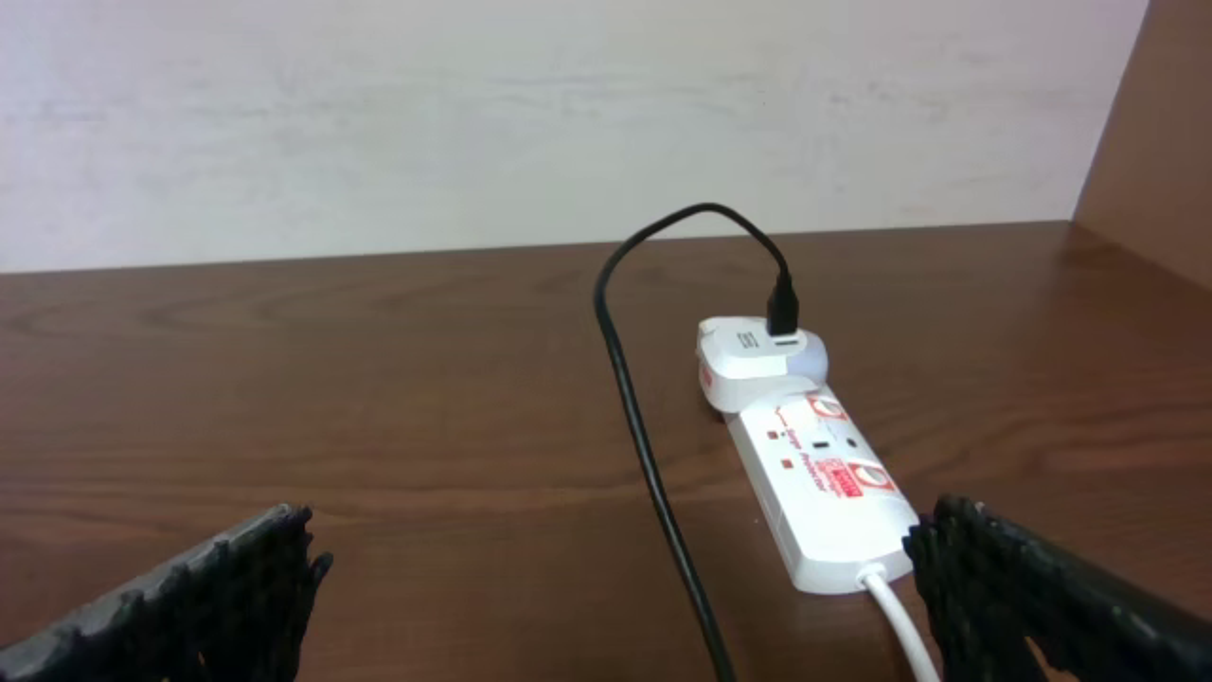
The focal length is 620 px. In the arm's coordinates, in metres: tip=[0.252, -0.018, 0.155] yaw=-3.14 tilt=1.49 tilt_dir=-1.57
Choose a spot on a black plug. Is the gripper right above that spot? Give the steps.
Black plug: at (784, 309)
Where the gripper would land: below the picture
Error right in the picture: about 0.099 m
Error up in the picture: about 0.248 m
Picture right, in the arm's axes = (cos(yaw), sin(yaw)) = (cos(-3.14), sin(-3.14)) = (-1.000, -0.002)
Picture up, in the arm's axes = (-sin(yaw), cos(yaw)) = (0.002, -1.000)
Move = error right * picture right + error up * picture up = 0.099 * (-1.000, -0.002) + 0.248 * (0.002, -1.000) = (-0.099, -0.248) m
Target = tip + move = (0.252, -0.018) + (-0.099, -0.248) = (0.153, -0.266) m
Distance to move = sqrt((-0.099)^2 + (-0.248)^2) = 0.267 m
Lined up (within 0.02 m)? 0.267 >= 0.02, so no
